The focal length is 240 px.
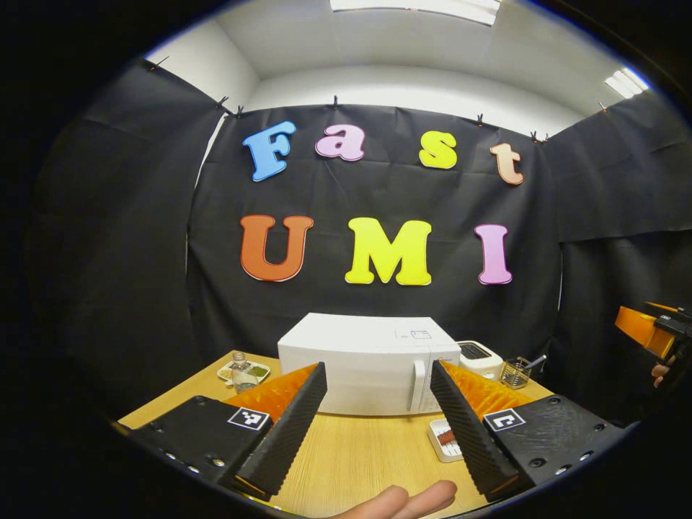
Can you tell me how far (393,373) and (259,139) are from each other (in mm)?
1190

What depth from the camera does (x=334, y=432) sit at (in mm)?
386

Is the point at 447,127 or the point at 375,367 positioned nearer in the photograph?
the point at 375,367

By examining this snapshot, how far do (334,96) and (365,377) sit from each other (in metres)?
1.416

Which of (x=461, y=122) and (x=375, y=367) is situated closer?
(x=375, y=367)

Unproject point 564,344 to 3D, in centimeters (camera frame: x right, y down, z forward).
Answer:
(97.7, 45.8, 62.4)

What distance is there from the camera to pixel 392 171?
3.026ft

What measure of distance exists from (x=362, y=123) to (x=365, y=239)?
66.9cm

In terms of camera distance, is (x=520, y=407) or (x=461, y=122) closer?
(x=520, y=407)

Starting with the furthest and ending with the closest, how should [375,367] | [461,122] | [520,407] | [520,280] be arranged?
[461,122], [520,280], [375,367], [520,407]

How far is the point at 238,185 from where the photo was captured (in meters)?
0.904

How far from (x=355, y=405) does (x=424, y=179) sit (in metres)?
0.974

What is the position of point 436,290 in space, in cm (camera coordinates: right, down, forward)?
(35.9, 14.4, 86.2)

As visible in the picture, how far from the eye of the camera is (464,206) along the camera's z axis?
88.1 cm

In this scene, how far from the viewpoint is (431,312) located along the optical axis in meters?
0.851

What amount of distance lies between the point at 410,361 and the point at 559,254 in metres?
0.993

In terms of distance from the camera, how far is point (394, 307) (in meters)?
0.881

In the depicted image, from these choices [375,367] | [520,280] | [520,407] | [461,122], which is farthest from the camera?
[461,122]

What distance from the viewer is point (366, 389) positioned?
0.432 metres

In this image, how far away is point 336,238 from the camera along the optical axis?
0.914 metres

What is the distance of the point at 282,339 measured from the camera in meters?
0.468

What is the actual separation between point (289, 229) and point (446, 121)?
100.5 centimetres

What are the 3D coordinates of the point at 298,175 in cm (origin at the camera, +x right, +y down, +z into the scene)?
(-21.7, -41.2, 93.5)
